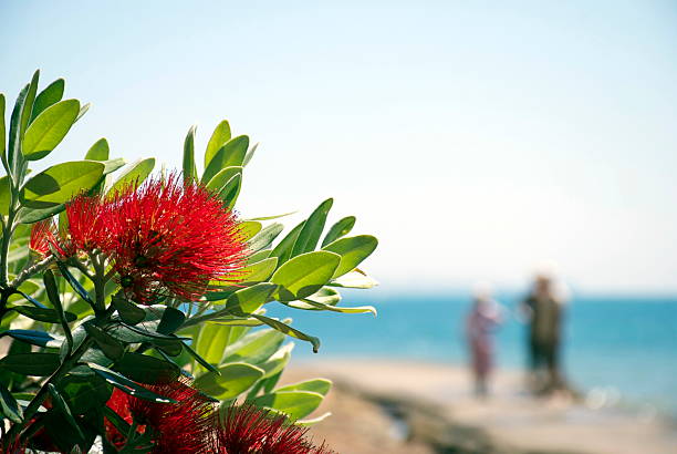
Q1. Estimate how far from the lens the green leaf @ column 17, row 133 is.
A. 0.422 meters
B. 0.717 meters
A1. B

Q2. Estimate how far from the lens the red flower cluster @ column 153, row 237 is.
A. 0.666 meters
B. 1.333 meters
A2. A

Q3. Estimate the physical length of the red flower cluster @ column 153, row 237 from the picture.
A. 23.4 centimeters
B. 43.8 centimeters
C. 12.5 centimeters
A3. C

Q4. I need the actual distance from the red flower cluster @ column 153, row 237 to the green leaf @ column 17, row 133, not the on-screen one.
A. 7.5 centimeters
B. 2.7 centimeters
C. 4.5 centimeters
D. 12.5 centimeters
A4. D

